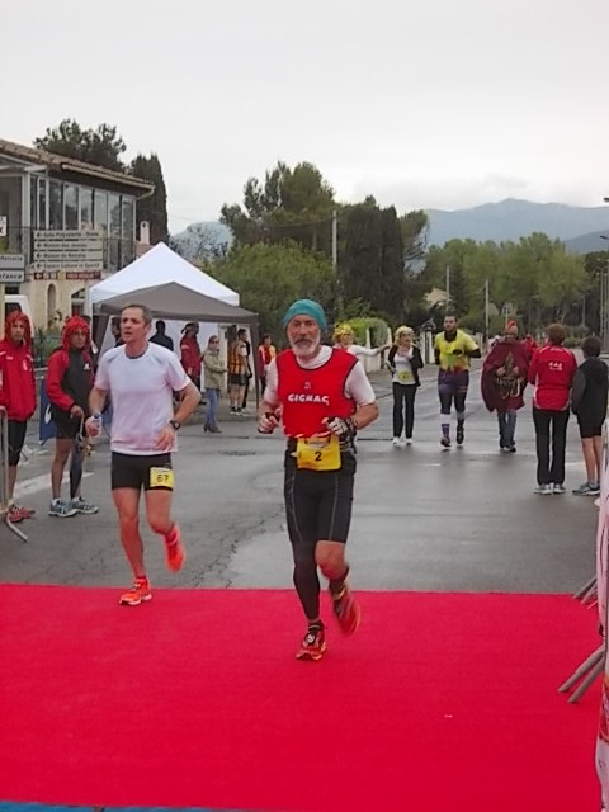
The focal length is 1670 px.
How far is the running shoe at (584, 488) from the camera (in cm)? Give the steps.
Edges: (572, 490), (599, 492)
Actual span parallel to the image plane ~ 26.1 cm
Apparent span = sqrt((599 - 572)**2 + (492 - 490)**2) = 27 px
Distance from the camera = focal length * actual span / apparent span = 1670 * 26.1 / 27 = 1614.3 cm
